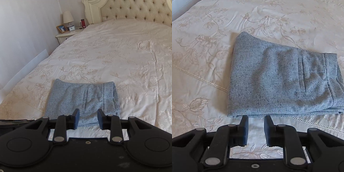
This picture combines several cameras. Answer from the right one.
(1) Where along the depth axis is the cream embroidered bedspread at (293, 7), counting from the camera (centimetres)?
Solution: 58.8
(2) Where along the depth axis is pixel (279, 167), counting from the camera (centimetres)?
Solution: 5.8
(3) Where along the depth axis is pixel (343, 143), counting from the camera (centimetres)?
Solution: 7.3
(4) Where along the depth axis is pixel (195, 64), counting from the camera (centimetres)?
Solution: 41.0
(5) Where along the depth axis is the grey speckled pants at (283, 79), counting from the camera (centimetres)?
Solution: 35.5
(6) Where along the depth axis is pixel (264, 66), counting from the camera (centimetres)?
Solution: 37.5
